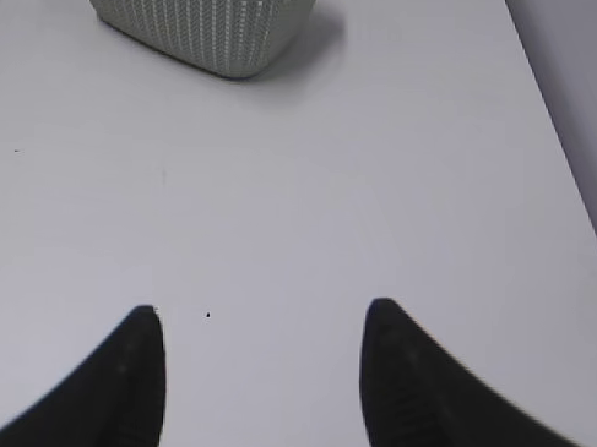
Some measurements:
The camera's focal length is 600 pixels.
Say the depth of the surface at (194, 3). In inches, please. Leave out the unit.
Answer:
18.0
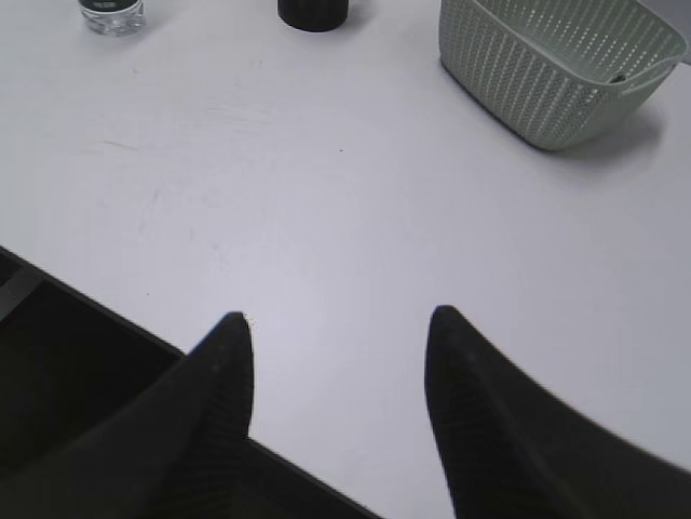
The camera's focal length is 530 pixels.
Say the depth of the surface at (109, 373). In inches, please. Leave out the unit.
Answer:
42.3
